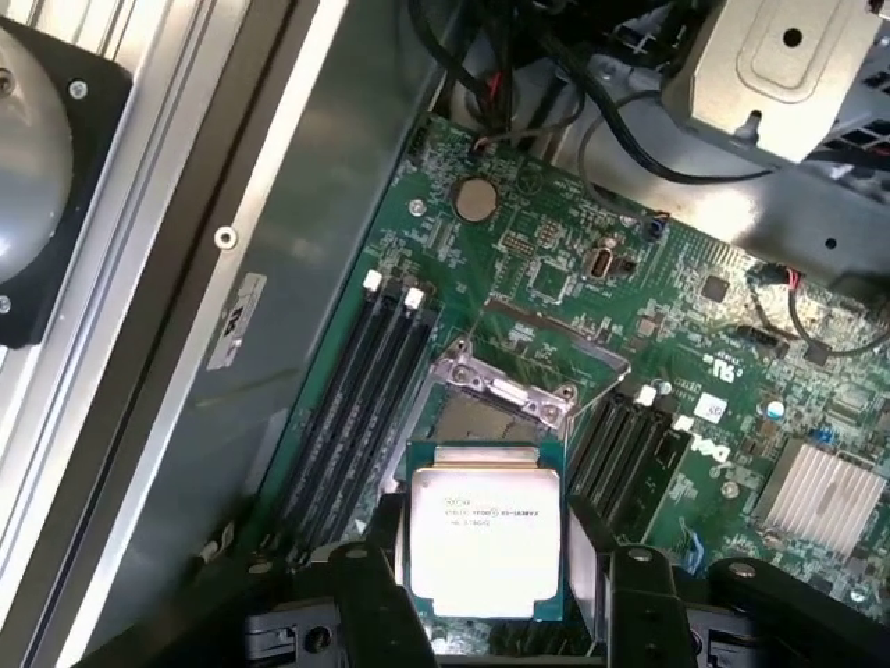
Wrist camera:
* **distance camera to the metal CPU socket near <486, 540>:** 5.3 inches.
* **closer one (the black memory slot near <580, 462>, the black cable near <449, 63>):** The black cable.
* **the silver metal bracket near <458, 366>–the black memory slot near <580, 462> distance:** 3.0 inches.
